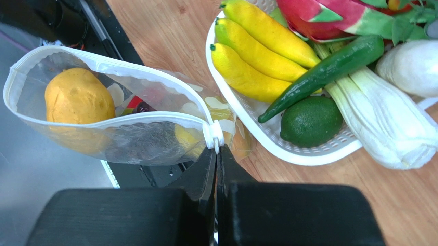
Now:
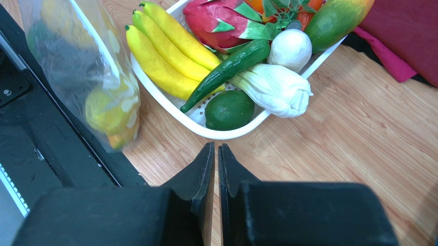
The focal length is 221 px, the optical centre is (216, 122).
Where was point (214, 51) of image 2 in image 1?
[305, 39]
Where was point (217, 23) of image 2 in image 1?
[319, 10]
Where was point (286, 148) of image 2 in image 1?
[371, 169]
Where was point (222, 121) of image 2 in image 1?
[301, 137]
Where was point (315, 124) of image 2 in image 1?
hidden
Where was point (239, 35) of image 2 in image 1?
[346, 28]
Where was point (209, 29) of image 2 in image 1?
[305, 17]
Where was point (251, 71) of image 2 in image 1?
[351, 78]
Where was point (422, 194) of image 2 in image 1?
out of view
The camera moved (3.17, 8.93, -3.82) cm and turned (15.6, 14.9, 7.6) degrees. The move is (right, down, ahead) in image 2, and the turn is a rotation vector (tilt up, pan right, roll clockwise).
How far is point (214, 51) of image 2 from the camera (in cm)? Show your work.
In image 1: (305, 39)
Lens distortion: small
With the camera's turn undone = (305, 39) rotated by (-15.6, -14.9, -7.6) degrees = (233, 100)
Parallax in y = 100 − 51 = 49 px
Pixels from centre = 100 − 122 = -22 px
Depth = (focal length × move down − pixels from centre × move ahead) / parallax = (221 × 8.93 − (-22) × (-3.82)) / 49 = (1973.53 − 84.04) / 49 = 1889.49 / 49 = 38.6 cm
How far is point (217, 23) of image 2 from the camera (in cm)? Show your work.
In image 1: (319, 10)
Lens distortion: small
With the camera's turn undone = (319, 10) rotated by (-15.6, -14.9, -7.6) degrees = (240, 76)
Parallax in y = 76 − 23 = 53 px
Pixels from centre = 76 − 122 = -46 px
Depth = (focal length × move down − pixels from centre × move ahead) / parallax = (221 × 8.93 − (-46) × (-3.82)) / 53 = (1973.53 − 175.72) / 53 = 1797.81 / 53 = 33.9 cm
